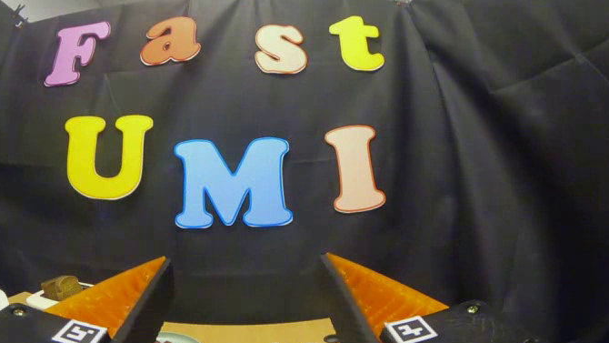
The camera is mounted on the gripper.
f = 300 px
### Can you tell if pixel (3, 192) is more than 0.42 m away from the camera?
Yep.

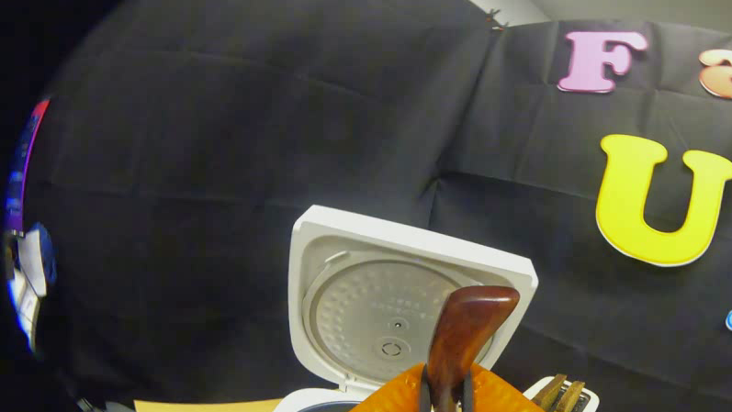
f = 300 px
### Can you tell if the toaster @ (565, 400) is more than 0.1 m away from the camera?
Yep.

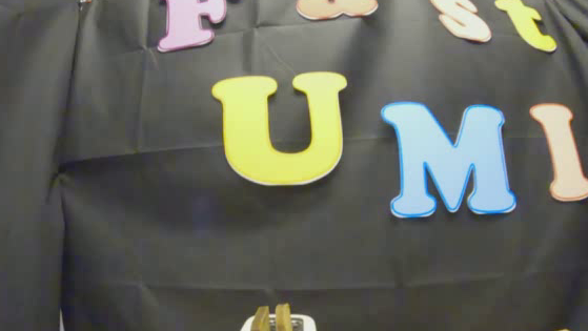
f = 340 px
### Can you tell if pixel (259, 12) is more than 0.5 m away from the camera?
Yep.

